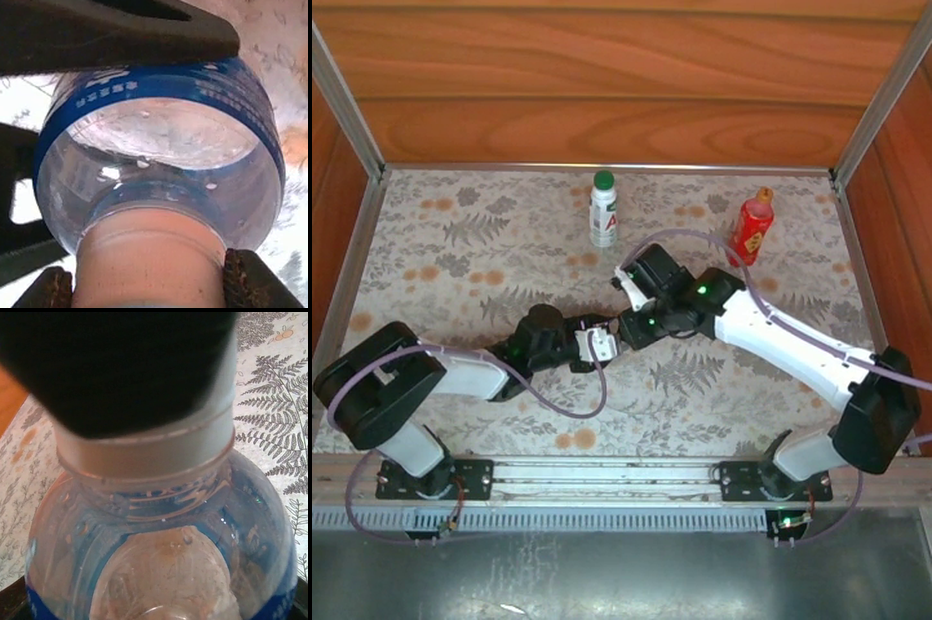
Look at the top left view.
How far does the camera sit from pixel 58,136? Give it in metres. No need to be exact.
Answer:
Around 0.11 metres.
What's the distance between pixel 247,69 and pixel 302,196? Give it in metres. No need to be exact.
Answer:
Around 0.12 metres.
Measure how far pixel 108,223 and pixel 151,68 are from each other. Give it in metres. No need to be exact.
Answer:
Somewhere around 0.04 metres.
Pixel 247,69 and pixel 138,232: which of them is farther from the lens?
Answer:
Pixel 247,69 is more distant.
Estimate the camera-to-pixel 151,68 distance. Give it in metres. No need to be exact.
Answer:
The depth is 0.12 metres.
